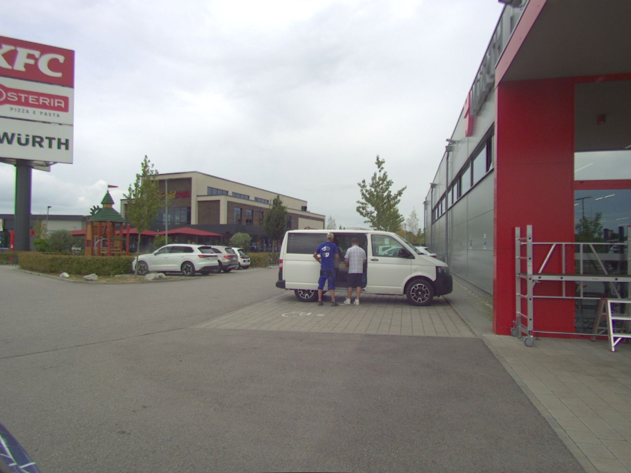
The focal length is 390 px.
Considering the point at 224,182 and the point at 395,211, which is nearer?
the point at 395,211

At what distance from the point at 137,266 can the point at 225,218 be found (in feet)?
73.4

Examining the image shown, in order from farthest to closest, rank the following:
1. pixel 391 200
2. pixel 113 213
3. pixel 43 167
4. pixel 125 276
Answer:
pixel 43 167, pixel 113 213, pixel 125 276, pixel 391 200

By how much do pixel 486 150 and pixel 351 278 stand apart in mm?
5392

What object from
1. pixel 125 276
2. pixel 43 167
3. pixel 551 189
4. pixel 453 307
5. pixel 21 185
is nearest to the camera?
pixel 551 189

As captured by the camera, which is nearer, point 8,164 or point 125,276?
point 125,276

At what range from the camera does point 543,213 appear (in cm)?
624

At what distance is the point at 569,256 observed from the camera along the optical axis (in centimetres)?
610

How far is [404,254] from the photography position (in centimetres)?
1013

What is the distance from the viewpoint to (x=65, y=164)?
119ft

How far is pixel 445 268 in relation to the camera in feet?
33.3

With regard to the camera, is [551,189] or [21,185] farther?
[21,185]

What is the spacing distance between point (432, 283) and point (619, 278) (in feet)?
16.5

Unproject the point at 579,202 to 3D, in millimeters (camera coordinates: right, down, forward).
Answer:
(4118, -526, 6235)

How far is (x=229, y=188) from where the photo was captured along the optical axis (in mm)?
47645

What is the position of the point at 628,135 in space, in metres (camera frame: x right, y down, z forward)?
(7.40, -2.32, 9.45)

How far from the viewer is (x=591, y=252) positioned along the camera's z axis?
6.15 m

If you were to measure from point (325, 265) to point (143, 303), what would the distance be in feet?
16.6

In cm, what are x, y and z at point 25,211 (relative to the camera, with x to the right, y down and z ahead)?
(-2666, -223, 3562)

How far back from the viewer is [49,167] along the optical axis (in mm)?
39775

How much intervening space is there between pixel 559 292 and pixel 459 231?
1017cm

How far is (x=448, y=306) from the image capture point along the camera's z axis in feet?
33.0

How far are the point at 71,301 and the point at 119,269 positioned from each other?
10893 millimetres
